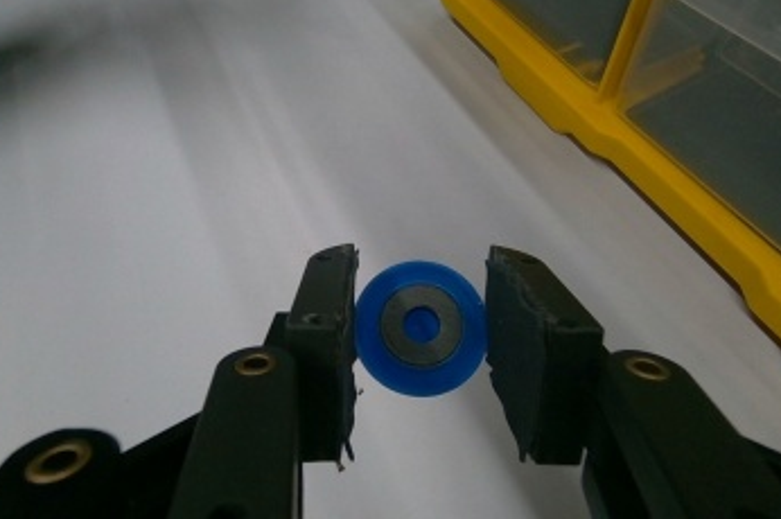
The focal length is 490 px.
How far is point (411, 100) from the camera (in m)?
0.277
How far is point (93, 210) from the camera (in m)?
0.260
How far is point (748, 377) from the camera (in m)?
0.183
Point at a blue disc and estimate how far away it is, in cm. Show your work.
Pixel: (420, 312)
Edge pixels: (420, 262), (420, 396)
Apparent span = 396 − 262 = 134 px
Real span ≈ 2.3 cm
Distance = focal length × real span ÷ apparent span = 490 × 2.3 ÷ 134 = 8.4 cm
